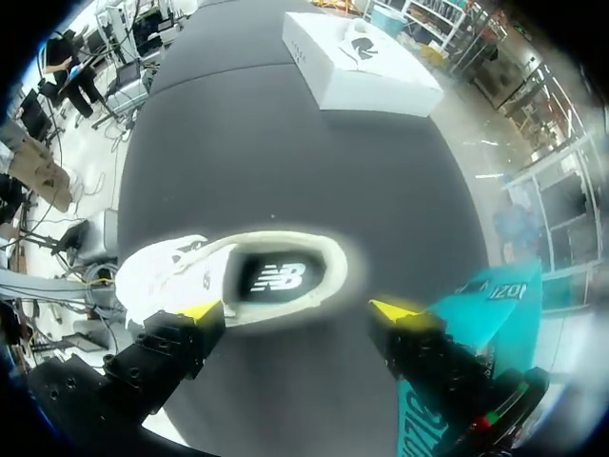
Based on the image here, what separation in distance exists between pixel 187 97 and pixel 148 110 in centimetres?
10.2

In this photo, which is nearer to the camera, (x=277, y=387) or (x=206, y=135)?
(x=277, y=387)

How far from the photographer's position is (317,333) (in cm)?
23.8

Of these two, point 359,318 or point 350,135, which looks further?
point 350,135

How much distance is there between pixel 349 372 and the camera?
22.8 centimetres

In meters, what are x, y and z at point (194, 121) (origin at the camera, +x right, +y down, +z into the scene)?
(-0.190, -0.200, 0.293)

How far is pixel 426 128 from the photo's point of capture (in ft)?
1.161

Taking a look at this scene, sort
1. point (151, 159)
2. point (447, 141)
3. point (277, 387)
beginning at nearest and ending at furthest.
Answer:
point (277, 387), point (151, 159), point (447, 141)

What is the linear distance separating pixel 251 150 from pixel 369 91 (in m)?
0.239

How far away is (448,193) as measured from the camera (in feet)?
1.037

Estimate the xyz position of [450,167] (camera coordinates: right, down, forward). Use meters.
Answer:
(0.339, -0.142, 0.336)

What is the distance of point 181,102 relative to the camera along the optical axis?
0.994ft

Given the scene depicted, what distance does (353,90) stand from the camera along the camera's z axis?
11.04 inches

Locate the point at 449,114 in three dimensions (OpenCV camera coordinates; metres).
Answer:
(0.456, -0.350, 0.399)

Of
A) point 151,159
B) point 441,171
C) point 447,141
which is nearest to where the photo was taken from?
point 151,159

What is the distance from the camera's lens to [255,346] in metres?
0.226

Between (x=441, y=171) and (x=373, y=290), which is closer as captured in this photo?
(x=373, y=290)

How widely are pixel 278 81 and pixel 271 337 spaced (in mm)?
461

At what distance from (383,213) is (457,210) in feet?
0.634

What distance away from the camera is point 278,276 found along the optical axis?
20.9 cm

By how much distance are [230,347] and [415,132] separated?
51.5 cm

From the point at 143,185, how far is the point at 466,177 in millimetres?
664

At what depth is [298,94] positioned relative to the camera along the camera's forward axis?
328mm
